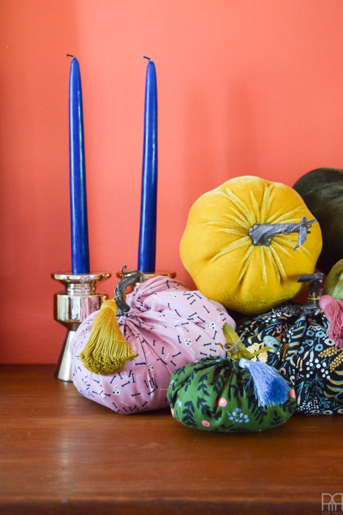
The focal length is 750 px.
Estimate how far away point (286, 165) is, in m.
1.093
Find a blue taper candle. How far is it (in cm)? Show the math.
Pixel: (78, 175)
Opposite edges: (73, 57), (81, 273)
Apparent size = √((81 − 73)² + (273 − 57)²) = 216 px
Physical size ≈ 27.3 cm
Distance = focal length × physical size / apparent size = 750 × 27.3 / 216 = 94.8 cm
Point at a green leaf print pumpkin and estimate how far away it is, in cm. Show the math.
Pixel: (223, 399)
Opposite edges: (169, 384), (290, 415)
Apparent size = √((290 − 169)² + (415 − 384)²) = 125 px
Physical size ≈ 12.5 cm
Distance = focal length × physical size / apparent size = 750 × 12.5 / 125 = 75.0 cm
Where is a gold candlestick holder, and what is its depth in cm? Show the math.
Pixel: (74, 310)
Opposite edges: (59, 379), (84, 274)
Apparent size = √((84 − 59)² + (379 − 274)²) = 108 px
Physical size ≈ 13.6 cm
Distance = focal length × physical size / apparent size = 750 × 13.6 / 108 = 94.4 cm
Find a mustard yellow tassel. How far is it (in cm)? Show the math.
Pixel: (106, 343)
Opposite edges: (105, 374), (108, 300)
Apparent size = √((108 − 105)² + (374 − 300)²) = 74 px
Physical size ≈ 7.9 cm
Distance = focal length × physical size / apparent size = 750 × 7.9 / 74 = 80.1 cm
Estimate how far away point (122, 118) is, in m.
1.085
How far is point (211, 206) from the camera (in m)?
0.895
